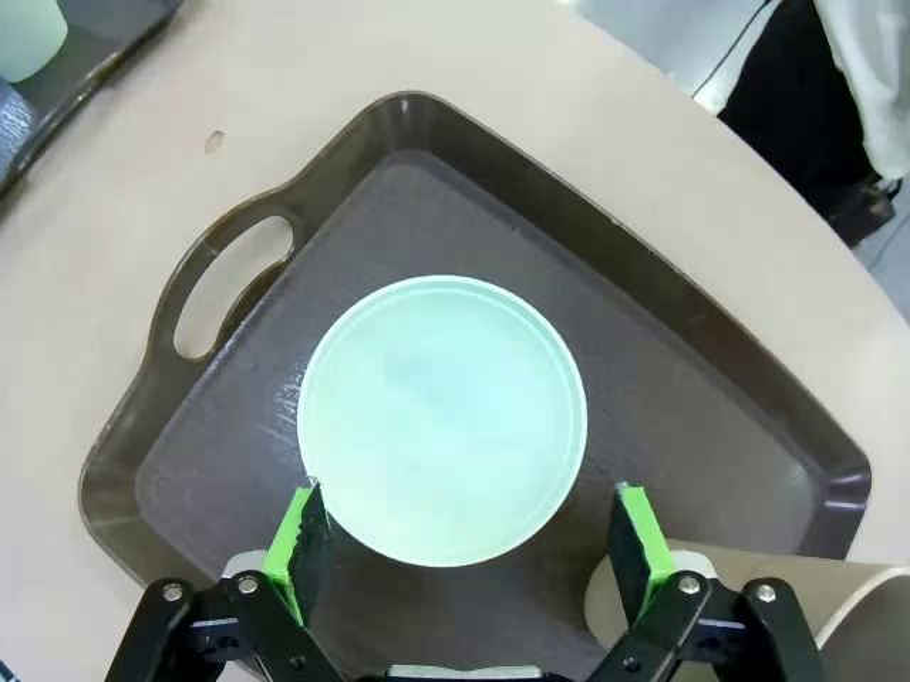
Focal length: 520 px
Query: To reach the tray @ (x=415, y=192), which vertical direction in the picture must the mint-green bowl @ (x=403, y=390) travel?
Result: Up.
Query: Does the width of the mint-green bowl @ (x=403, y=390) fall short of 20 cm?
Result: Yep.
